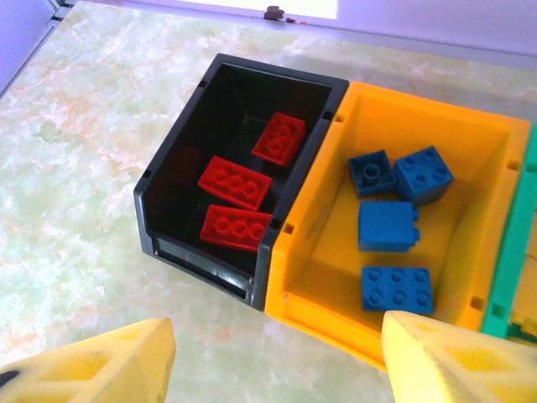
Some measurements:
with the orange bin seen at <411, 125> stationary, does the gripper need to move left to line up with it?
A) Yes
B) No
B
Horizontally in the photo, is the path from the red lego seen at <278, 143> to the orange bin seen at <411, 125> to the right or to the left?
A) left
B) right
B
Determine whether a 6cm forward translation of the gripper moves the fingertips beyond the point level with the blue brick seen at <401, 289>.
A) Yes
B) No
B
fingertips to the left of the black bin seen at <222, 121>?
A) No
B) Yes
A
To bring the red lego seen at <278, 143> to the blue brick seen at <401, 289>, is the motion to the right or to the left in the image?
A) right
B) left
A
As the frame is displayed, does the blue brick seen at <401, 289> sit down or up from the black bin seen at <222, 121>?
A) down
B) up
A
